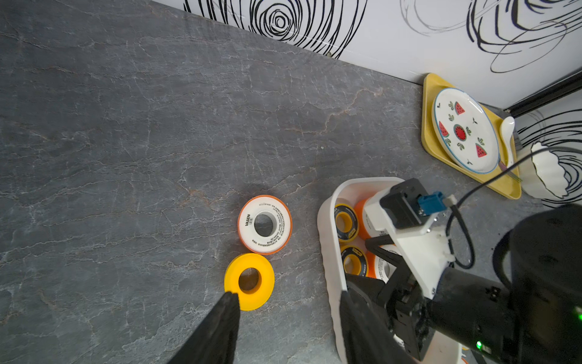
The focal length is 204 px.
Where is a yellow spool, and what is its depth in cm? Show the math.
Location: (266, 283)
Edges: (233, 259), (267, 300)
Span in the image = sqrt((267 - 233)^2 + (300 - 259)^2) = 53 px
True span ≈ 6.0 cm
Distance from the camera = focal length * true span / span in the image = 204 * 6.0 / 53 = 23.1 cm
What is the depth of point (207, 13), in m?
0.356
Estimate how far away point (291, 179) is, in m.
0.317
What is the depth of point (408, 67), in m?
0.481
